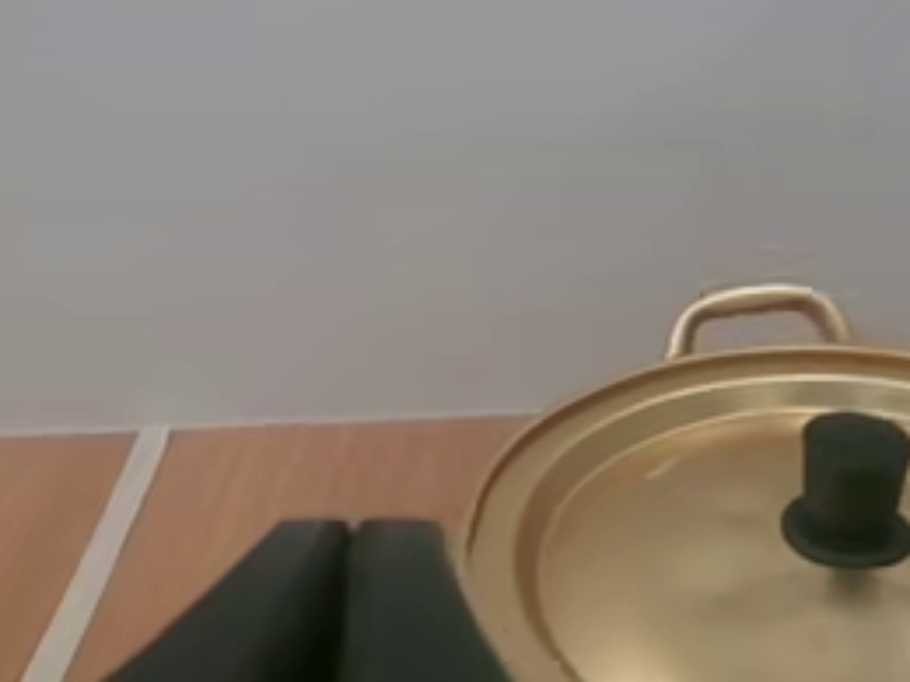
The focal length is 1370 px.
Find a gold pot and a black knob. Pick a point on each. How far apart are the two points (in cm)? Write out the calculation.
Gold pot: pixel (908, 634), depth ~ 26.3 cm
Black knob: pixel (845, 522), depth ~ 28.1 cm
Gap across the image ~ 2.0 cm
Depth gap = 28.1 - 26.3 = 1.8 cm
Straight-line distance = sqrt(gap across the image**2 + depth gap**2) = sqrt(2.0**2 + 1.8**2) = 2.7 cm
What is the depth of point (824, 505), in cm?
28.2
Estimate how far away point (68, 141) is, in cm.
47.5
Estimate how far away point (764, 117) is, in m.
0.470
